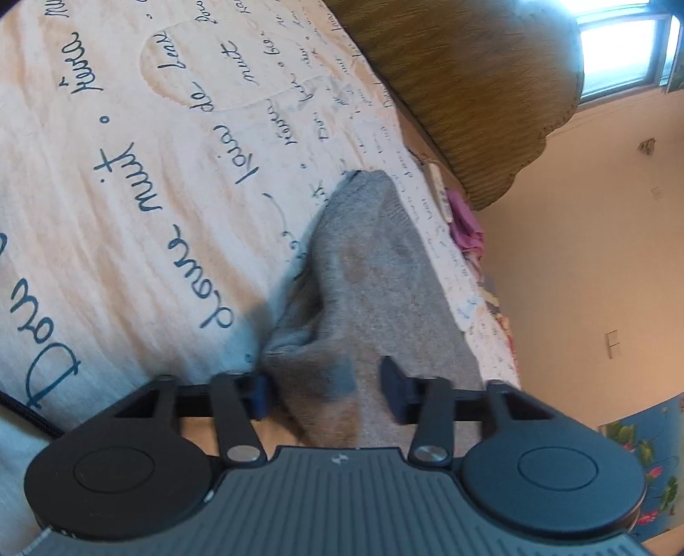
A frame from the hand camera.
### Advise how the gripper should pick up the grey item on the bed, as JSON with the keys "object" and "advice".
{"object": "grey cloth", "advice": "Pinch a raised fold of the fabric between the fingers, taking care not to catch the sheet underneath, then lift slowly because the cloth is soft and will droop."}

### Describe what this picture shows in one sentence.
A dark two-fingered gripper is held over a bed with a white sheet covered in printed script, where a grey cloth lies in front of the fingers, with a brown headboard and a bright window at the upper right.

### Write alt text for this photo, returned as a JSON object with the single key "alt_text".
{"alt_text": "A tilted view past a dark gripper of a grey cloth lying on a white bed sheet printed with handwriting-style words, with a brown headboard, a window and a beige wall beyond."}

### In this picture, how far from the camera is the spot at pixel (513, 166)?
It's roughly 1470 millimeters from the lens.

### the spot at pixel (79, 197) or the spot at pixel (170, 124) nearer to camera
The spot at pixel (79, 197).

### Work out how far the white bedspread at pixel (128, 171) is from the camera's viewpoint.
Depth: 100 millimeters.

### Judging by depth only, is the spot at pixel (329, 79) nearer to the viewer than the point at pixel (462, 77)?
Yes.

